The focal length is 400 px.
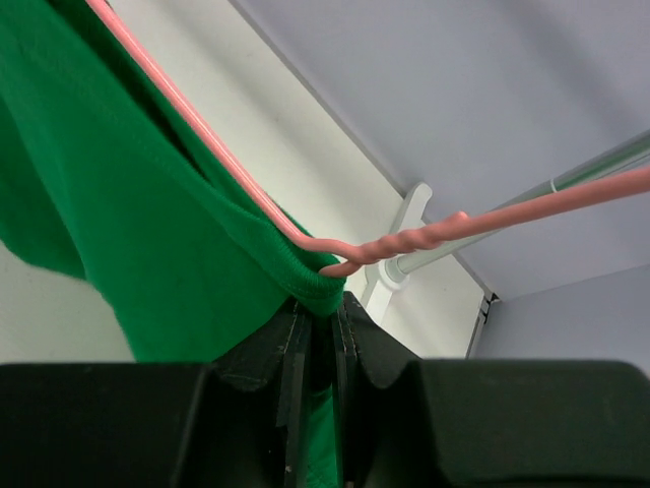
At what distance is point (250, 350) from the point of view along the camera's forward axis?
0.284 feet

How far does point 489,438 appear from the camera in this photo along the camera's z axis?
29 mm

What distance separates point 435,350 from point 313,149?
0.33 meters

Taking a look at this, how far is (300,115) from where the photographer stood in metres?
0.57

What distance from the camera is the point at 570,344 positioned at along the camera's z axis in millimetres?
552

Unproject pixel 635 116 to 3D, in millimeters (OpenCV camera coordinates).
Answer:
(361, -145, 455)

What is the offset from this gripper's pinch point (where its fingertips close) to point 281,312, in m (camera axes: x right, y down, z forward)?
(-0.011, -0.001, -0.036)

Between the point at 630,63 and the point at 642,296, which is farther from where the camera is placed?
the point at 642,296

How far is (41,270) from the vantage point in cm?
32.6

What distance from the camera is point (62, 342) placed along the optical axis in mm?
319

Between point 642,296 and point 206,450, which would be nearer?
point 206,450

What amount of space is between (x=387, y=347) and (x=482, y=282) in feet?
2.22

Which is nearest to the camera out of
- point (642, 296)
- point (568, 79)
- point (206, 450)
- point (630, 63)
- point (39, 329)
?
point (206, 450)

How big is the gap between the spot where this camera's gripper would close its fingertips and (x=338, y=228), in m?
0.39

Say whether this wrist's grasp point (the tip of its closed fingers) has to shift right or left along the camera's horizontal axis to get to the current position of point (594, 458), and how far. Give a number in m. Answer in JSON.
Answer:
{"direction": "right", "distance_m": 0.019}

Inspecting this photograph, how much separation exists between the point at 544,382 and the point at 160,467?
0.03 metres

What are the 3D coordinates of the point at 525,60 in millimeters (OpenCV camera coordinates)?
(243, -216, 471)

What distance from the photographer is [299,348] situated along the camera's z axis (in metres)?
0.09

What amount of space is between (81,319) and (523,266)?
62.2 cm

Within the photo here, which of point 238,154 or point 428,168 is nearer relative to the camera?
point 238,154

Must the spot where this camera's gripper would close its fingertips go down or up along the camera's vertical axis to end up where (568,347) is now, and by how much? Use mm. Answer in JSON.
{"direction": "down", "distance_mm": 124}

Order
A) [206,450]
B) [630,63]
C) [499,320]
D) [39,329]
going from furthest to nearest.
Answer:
[499,320]
[630,63]
[39,329]
[206,450]

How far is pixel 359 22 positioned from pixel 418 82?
113mm

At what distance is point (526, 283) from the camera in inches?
26.45

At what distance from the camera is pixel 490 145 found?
555mm

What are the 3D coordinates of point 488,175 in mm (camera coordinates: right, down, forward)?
(244, -98, 584)

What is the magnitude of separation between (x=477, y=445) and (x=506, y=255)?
2.272 ft
